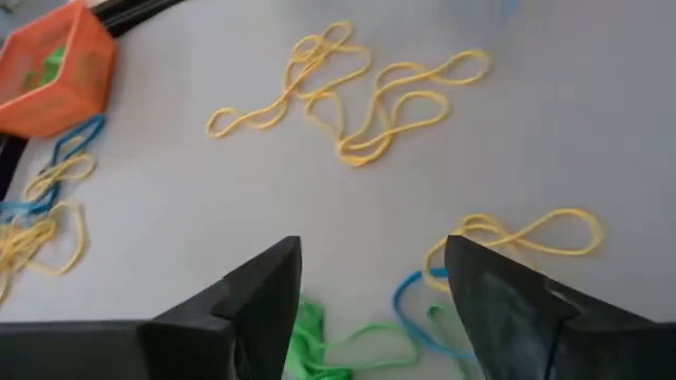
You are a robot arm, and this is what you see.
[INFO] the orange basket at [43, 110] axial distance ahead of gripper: 26.0 cm
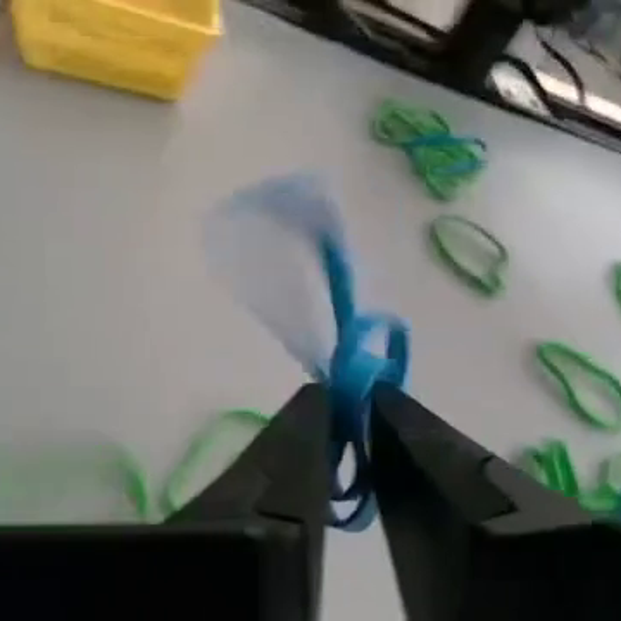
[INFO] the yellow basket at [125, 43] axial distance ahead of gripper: 25.4 cm
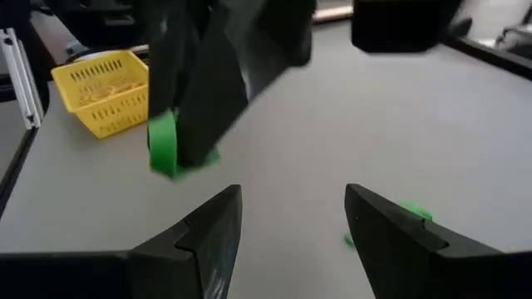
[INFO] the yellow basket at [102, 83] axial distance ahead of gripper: 35.0 cm
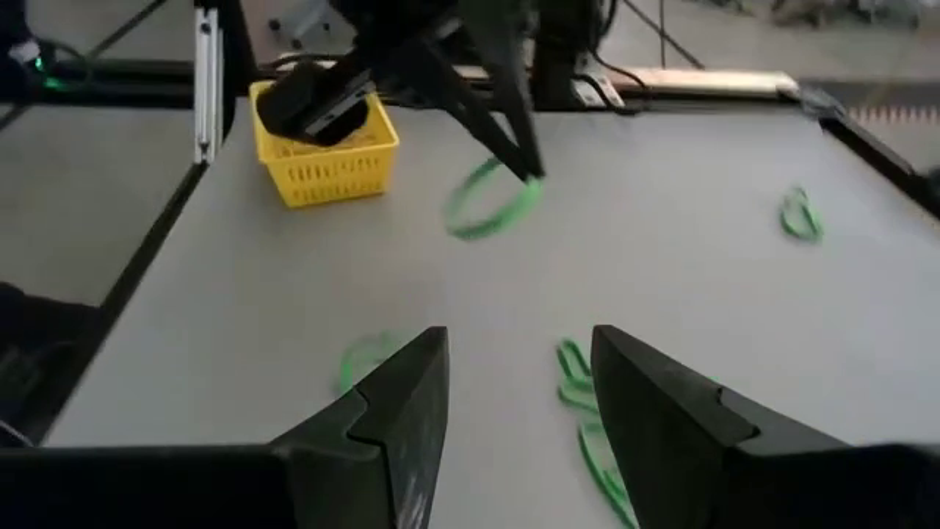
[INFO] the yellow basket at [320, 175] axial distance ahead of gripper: 30.8 cm
